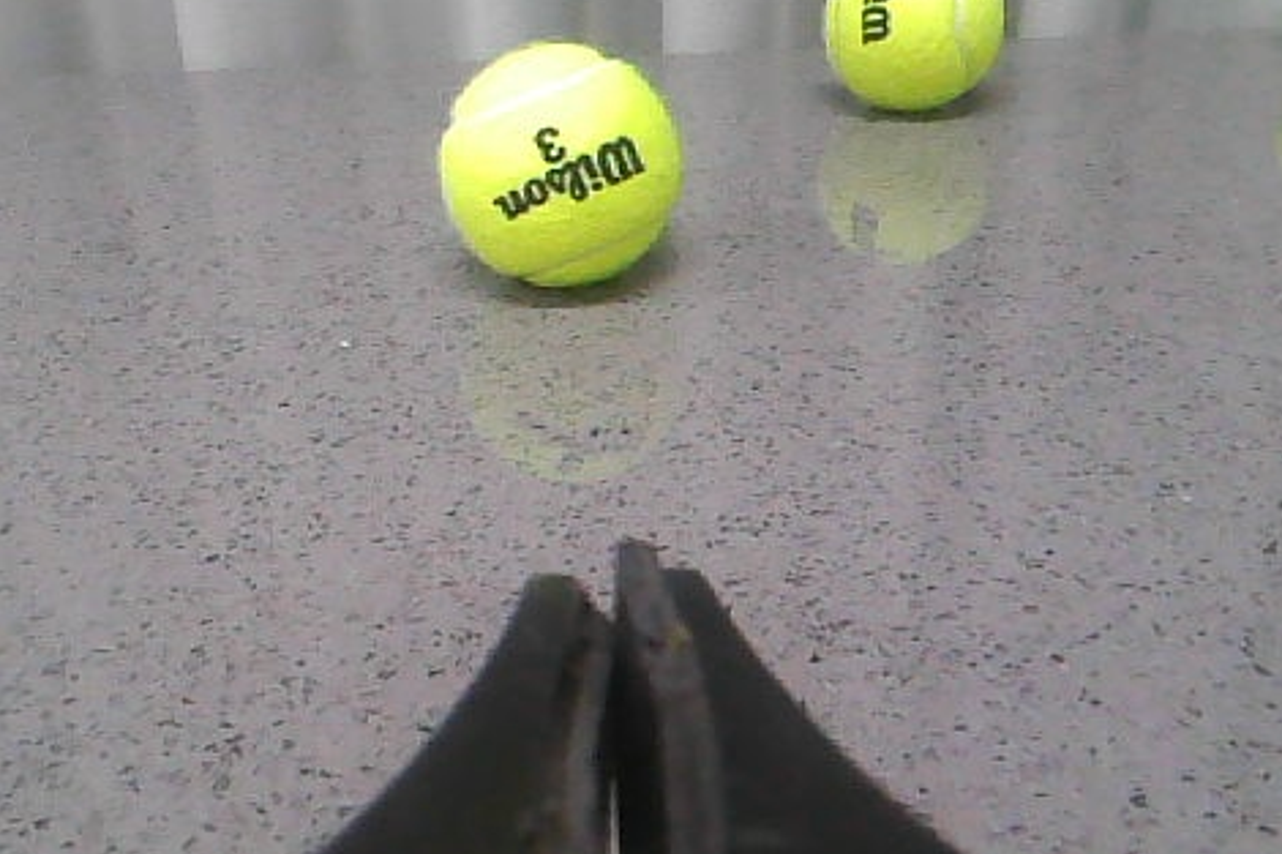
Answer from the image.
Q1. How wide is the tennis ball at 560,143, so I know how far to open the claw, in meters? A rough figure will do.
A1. 0.07 meters

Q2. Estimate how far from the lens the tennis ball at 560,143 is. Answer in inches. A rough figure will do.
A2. 14 inches

